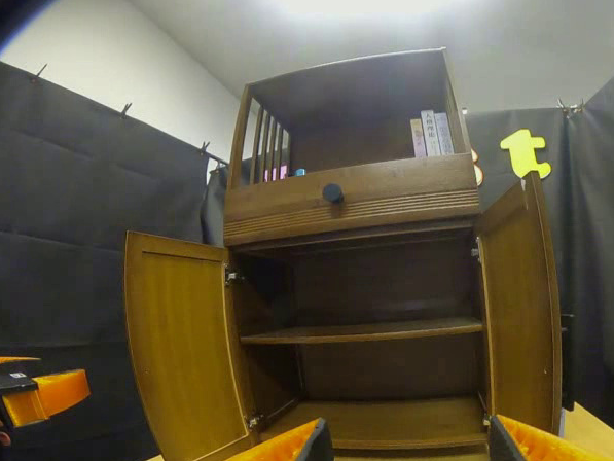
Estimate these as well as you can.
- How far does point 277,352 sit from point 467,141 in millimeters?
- 778 millimeters
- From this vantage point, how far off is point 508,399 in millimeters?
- 376 millimeters
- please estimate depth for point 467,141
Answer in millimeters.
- 638 millimeters
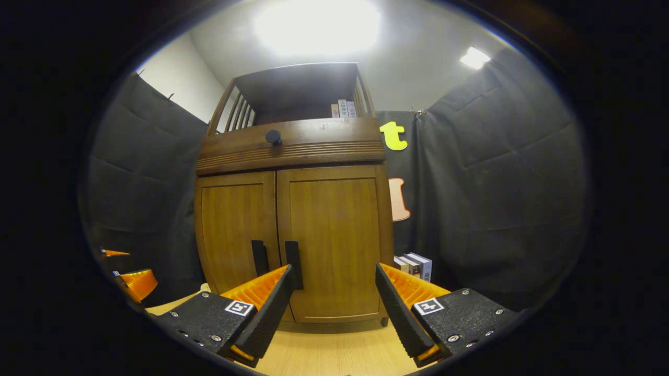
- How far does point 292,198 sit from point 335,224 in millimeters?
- 123 millimeters
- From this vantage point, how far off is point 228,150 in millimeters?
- 400 millimeters
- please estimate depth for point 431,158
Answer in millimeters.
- 985 millimeters
